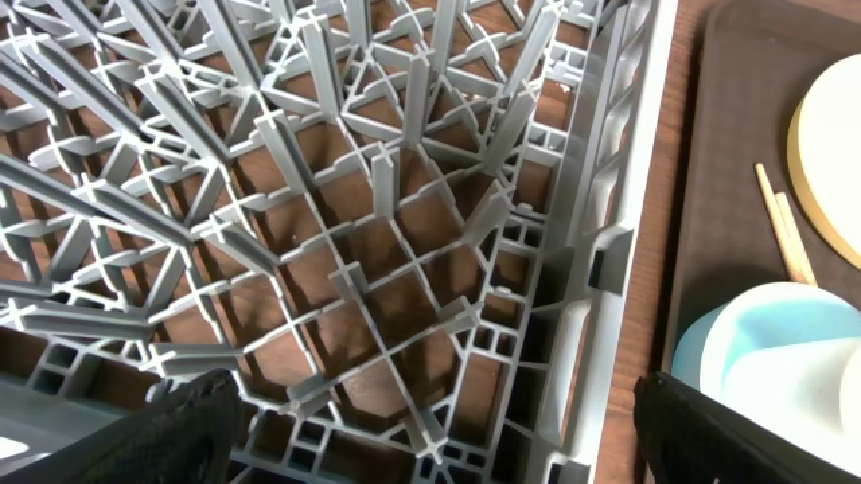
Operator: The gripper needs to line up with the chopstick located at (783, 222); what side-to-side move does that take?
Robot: Right by 24.2 cm.
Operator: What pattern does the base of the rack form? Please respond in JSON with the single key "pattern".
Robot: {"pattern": "open lattice grid"}
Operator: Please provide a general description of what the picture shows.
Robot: A grey plastic rack with upright prongs stands on a brown wooden surface beside a dark brown tray holding a light blue vessel, a cream-coloured round object and two thin sticks, with black gripper fingers at the lower edge.
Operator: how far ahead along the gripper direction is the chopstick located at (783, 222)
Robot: Roughly 20.4 cm.
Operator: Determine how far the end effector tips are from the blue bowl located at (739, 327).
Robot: Roughly 23.8 cm.
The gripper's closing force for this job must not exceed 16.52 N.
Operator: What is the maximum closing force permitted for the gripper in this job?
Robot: The maximum permitted closing force is 16.52 N.
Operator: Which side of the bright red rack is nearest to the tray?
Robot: The rack is grey, not red; its right side.
